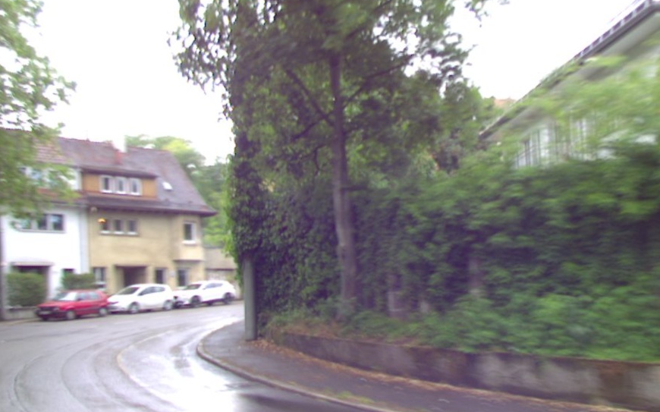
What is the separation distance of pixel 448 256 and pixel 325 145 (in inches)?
227

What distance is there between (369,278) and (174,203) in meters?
36.3

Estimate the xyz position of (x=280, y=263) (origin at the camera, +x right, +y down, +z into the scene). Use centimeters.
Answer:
(-124, 141, 1880)

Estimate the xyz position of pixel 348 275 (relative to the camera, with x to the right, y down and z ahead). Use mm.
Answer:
(360, 1319, 14510)

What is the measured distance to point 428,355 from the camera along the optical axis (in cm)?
1156

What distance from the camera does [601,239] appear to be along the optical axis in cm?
1020

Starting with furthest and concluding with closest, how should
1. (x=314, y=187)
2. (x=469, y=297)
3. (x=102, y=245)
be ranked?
(x=102, y=245) > (x=314, y=187) > (x=469, y=297)

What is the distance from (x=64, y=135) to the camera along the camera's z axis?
27.5 meters

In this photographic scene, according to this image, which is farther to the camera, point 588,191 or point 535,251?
point 535,251

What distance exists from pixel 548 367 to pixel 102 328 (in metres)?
29.8

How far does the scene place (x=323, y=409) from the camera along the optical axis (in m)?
10.7

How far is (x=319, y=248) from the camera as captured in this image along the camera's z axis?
52.2 ft

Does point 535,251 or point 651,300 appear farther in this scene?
point 535,251

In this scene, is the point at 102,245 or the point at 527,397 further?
the point at 102,245

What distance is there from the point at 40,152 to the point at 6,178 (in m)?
5.05

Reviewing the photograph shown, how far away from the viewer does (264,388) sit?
40.9 feet

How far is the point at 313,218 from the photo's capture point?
15924 millimetres

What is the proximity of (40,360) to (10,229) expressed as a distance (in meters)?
23.4

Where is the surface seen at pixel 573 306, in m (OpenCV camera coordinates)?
(3.42, 1.37, 10.50)

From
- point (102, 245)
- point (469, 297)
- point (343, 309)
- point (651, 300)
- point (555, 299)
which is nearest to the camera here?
point (651, 300)

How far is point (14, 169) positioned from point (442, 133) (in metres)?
18.1

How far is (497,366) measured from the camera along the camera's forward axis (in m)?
10.4

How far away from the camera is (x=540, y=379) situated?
32.1 feet
